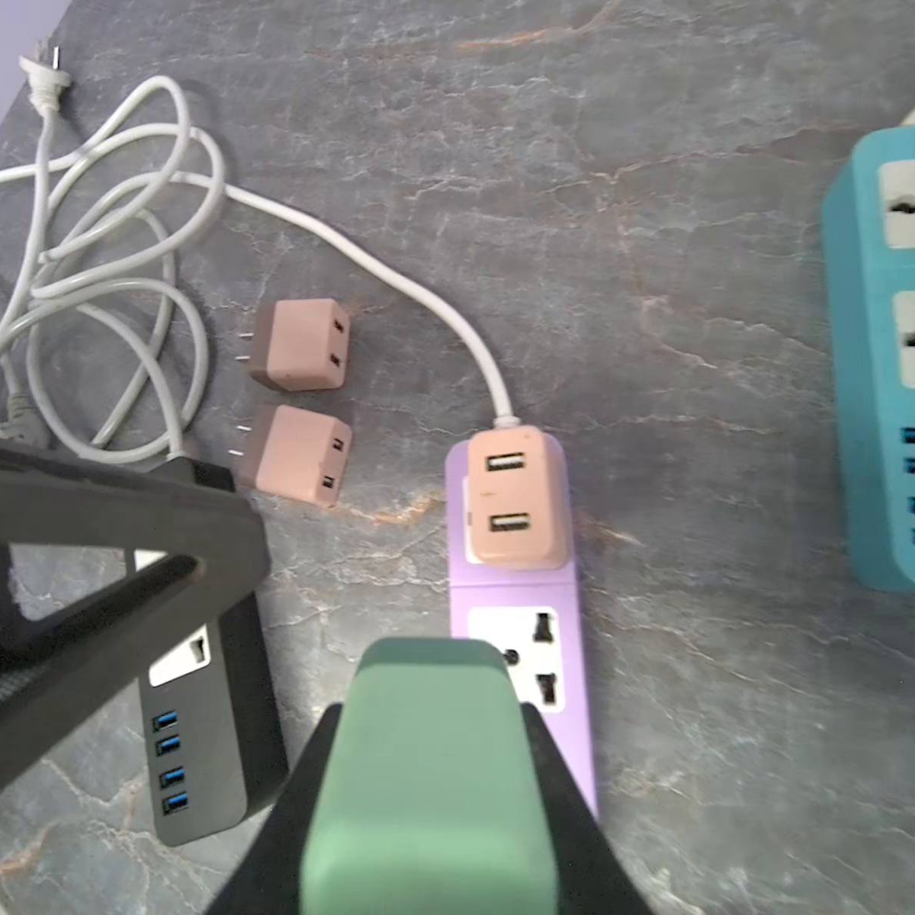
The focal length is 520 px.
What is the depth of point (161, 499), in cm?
10.8
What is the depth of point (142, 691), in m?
0.239
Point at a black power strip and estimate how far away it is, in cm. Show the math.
Location: (208, 761)
Endpoints: (144, 734), (276, 708)
Size in pixels = √((276 - 144)² + (734 - 708)²) = 135 px
Actual size ≈ 5.8 cm
Depth = focal length · actual size / size in pixels = 520 · 5.8 / 135 = 22.3 cm
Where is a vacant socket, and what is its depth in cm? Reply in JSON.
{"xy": [537, 656], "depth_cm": 19.0}
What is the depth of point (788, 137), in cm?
23.7
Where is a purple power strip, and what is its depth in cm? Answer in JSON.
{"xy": [512, 595], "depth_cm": 19.8}
